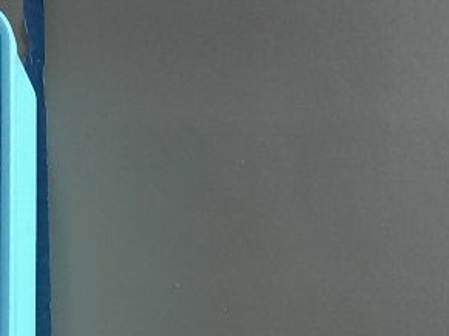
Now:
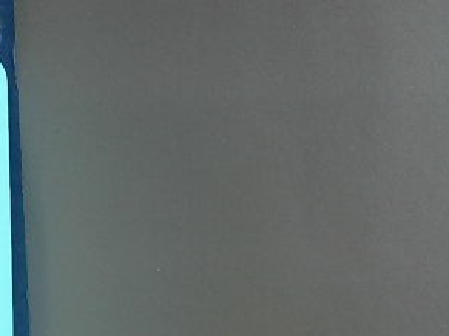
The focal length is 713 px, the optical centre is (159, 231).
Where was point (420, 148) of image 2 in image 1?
[431, 173]
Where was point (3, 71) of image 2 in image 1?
[34, 91]
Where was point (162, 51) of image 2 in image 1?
[186, 75]
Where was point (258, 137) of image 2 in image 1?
[276, 160]
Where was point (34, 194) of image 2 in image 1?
[59, 210]
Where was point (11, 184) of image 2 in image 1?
[37, 199]
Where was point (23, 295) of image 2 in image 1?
[46, 307]
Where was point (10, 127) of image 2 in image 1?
[37, 144]
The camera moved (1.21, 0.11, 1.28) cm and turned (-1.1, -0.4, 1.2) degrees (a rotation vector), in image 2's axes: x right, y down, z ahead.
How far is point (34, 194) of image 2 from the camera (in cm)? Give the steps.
Match in image 1: (59, 210)
Lens distortion: small
Without the rotation = (59, 210) rotated by (1.1, 0.4, -1.2) degrees = (63, 198)
Parallax in x = 63 − 34 = 29 px
Pixels from centre = 63 − 159 = -96 px
Depth = (focal length × move right − pixels from centre × move ahead) / parallax = (713 × 1.21 − (-96) × 1.28) / 29 = (862.73 − (-122.88)) / 29 = 985.61 / 29 = 34.0 cm
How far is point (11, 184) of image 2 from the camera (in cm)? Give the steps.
Match in image 1: (37, 199)
Lens distortion: small
Without the rotation = (37, 199) rotated by (1.1, 0.4, -1.2) degrees = (41, 188)
Parallax in x = 41 − 11 = 30 px
Pixels from centre = 41 − 159 = -118 px
Depth = (focal length × move right − pixels from centre × move ahead) / parallax = (713 × 1.21 − (-118) × 1.28) / 30 = (862.73 − (-151.04)) / 30 = 1013.77 / 30 = 33.8 cm
